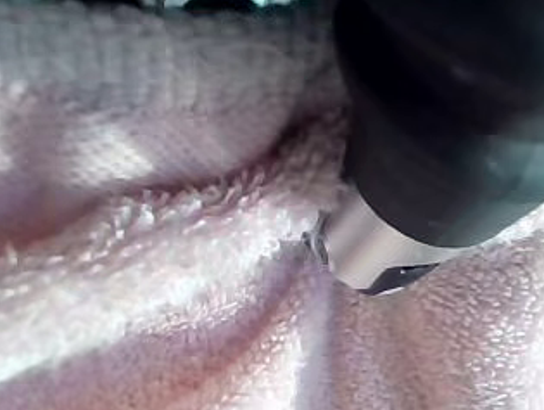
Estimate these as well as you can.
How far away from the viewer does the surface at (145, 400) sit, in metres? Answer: I'd estimate 0.097 m.
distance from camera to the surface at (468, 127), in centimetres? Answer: The surface at (468, 127) sits about 5.7 cm away.
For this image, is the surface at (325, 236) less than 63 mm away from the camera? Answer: no
